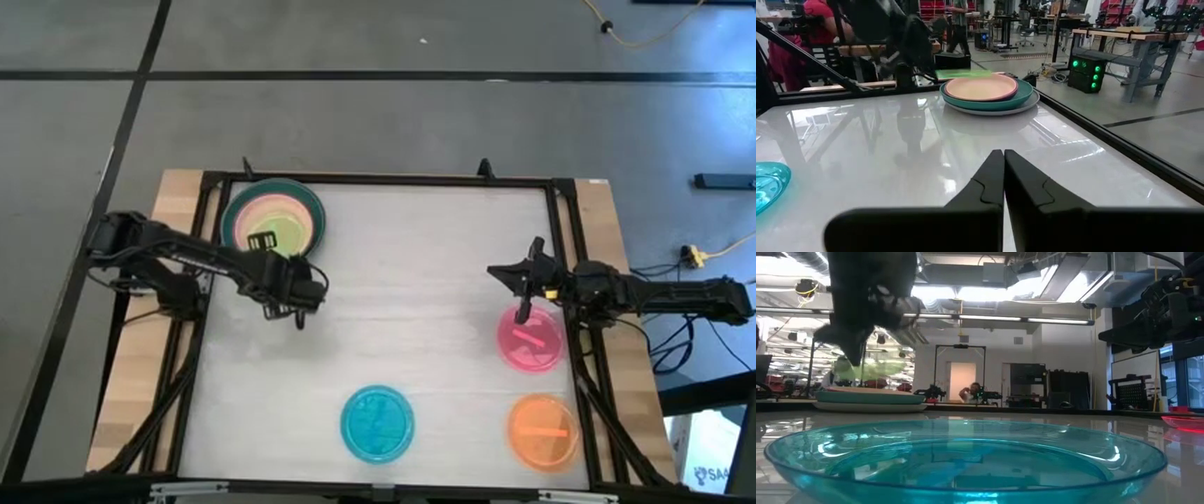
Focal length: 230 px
1. How distant is the peach plate at column 981, row 87 from the surface at column 895, row 187?
0.385 m.
2. the depth at the peach plate at column 981, row 87?
0.636 m.
3. Which of the surface at column 955, row 88 and the surface at column 787, row 141 is at the front, depth-wise?
The surface at column 787, row 141.
4. What's the distance to the surface at column 895, row 187 from the camera position?
0.332 m.
5. What distance is there between the surface at column 796, row 101 and the surface at column 1189, row 160?
2.555 m.
